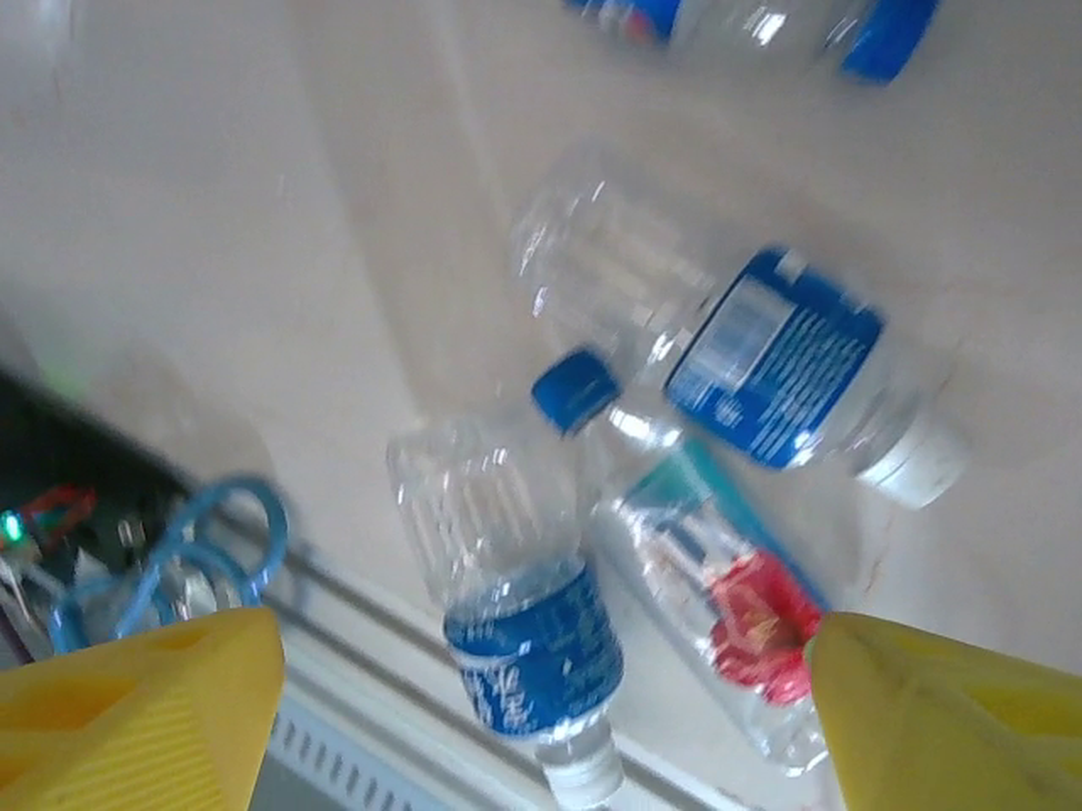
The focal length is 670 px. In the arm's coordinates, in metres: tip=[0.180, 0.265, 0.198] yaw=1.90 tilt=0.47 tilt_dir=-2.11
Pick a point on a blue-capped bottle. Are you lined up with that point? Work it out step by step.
Blue-capped bottle: at (727, 590)
Spot straight below the gripper: (686, 447)
Error right in the image ≈ 0.019 m
Error up in the image ≈ -0.040 m
Image right, in the arm's axes = (cos(yaw), sin(yaw)) = (cos(1.90), sin(1.90)) = (-0.323, 0.946)
Image up, in the arm's axes = (-sin(yaw), cos(yaw)) = (-0.946, -0.323)
Move = error right × image right + error up × image up = 0.019 × (-0.323, 0.946) + (-0.040) × (-0.946, -0.323) = (0.032, 0.031) m
Target = tip + move = (0.180, 0.265) + (0.032, 0.031) = (0.212, 0.296) m
Length of the move = √(0.032² + 0.031²) = 0.045 m
Lined up (within 0.02 m)? 0.045 ≥ 0.02, so no
